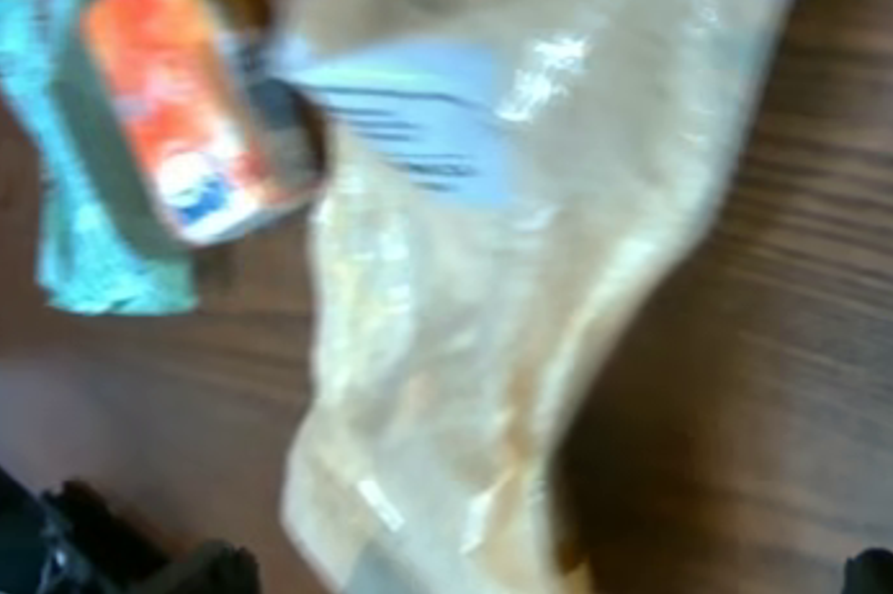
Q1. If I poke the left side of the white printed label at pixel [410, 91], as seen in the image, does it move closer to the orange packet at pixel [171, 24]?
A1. no

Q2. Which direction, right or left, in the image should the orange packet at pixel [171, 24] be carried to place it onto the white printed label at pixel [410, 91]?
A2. right

